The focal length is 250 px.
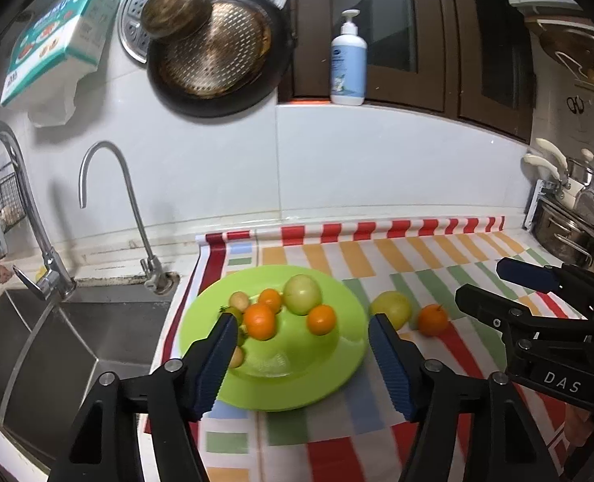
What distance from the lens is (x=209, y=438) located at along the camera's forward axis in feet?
0.534

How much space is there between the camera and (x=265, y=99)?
0.341 meters

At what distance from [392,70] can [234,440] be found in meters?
0.622

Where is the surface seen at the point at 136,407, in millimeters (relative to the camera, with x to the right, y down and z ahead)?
(-56, 56, 56)

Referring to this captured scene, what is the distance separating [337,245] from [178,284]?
290 mm

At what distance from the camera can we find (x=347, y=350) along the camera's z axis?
0.786 ft

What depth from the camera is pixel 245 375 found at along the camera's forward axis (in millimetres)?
222

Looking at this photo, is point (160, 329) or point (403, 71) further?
point (403, 71)

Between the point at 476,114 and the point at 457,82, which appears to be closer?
the point at 457,82

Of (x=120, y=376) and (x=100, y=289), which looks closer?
(x=120, y=376)

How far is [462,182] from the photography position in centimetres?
44.9

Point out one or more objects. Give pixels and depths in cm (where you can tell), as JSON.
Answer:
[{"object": "lime green plate", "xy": [289, 367], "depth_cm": 23.4}, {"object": "steel sink", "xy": [44, 354]}, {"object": "pale green fruit", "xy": [301, 294], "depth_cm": 28.4}, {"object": "pump bottle", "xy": [348, 62], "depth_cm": 32.3}, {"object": "yellow-green fruit", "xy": [392, 308], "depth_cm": 25.5}, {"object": "orange", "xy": [433, 320], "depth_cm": 24.9}]

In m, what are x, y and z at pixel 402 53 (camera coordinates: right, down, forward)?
(0.215, -0.396, 0.370)

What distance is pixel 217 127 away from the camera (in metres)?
0.354

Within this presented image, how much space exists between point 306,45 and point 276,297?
1.431 ft

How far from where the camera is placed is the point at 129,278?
0.389 meters

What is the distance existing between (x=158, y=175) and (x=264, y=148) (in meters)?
0.194

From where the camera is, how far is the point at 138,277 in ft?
1.285
